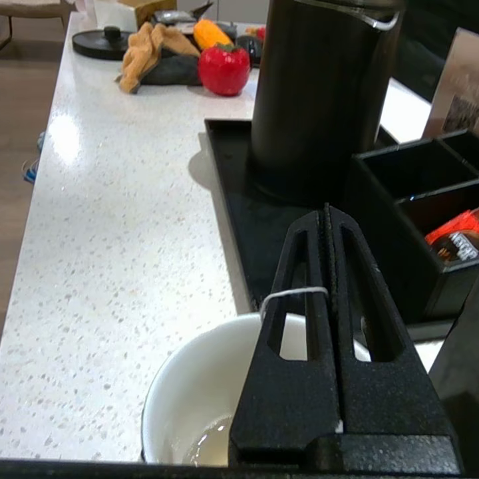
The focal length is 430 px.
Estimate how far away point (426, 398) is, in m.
0.071
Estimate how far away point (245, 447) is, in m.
0.063
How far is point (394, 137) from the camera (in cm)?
62.5
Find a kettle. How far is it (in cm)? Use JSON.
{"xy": [331, 37], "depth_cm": 33.8}
